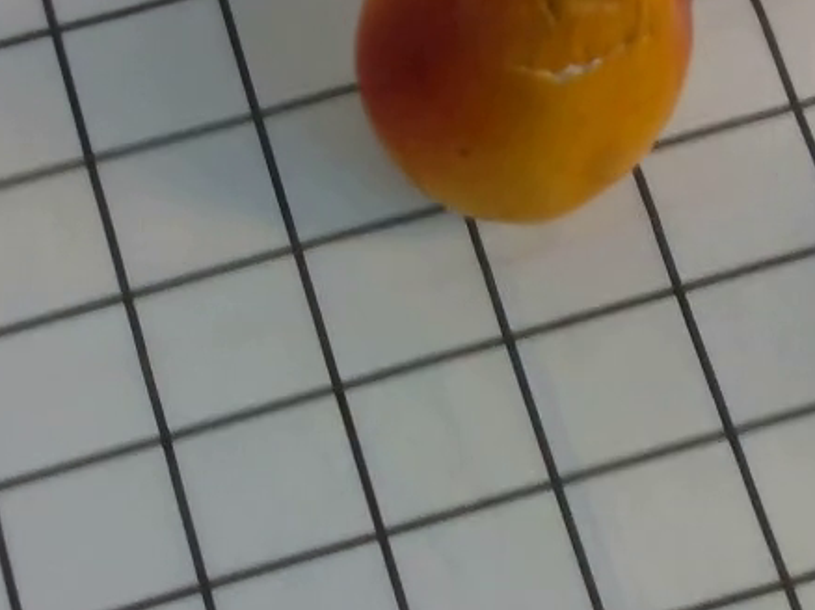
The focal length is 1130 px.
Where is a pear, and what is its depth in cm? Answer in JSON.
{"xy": [527, 80], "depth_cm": 28.0}
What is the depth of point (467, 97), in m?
0.29
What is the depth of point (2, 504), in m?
0.33
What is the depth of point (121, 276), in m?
0.35
